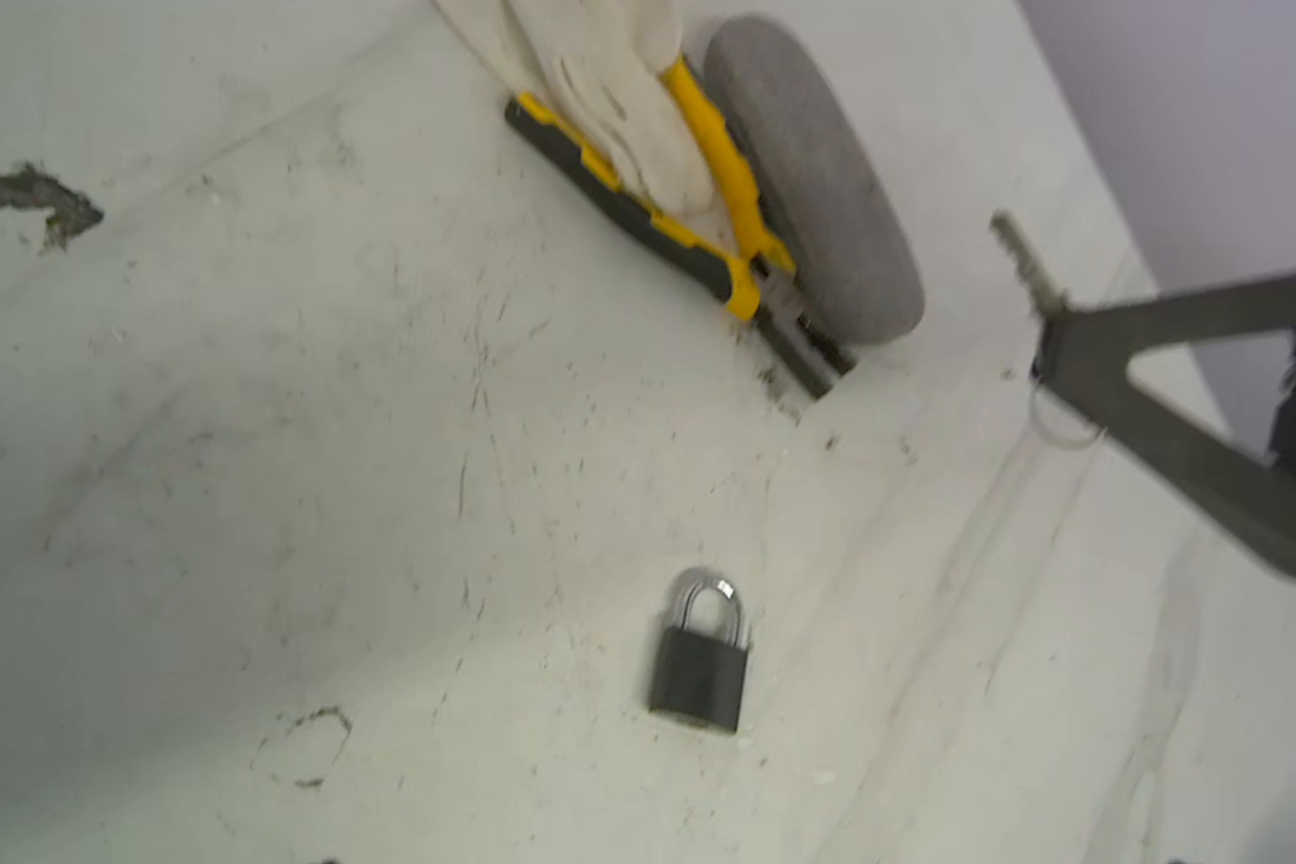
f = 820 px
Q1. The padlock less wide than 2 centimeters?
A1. no

